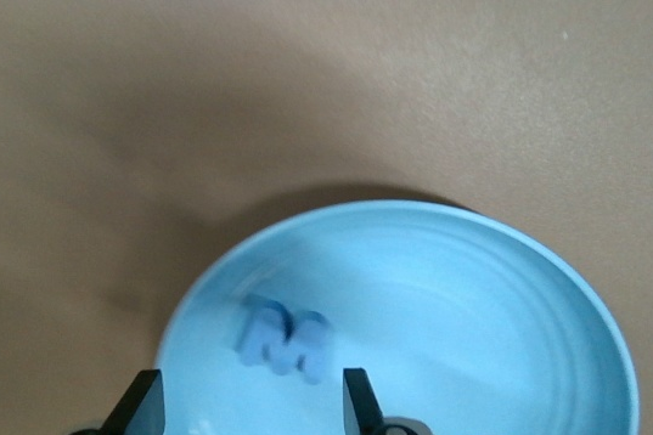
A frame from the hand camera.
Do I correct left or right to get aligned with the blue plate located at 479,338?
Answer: right
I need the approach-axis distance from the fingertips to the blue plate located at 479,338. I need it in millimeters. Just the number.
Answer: 38
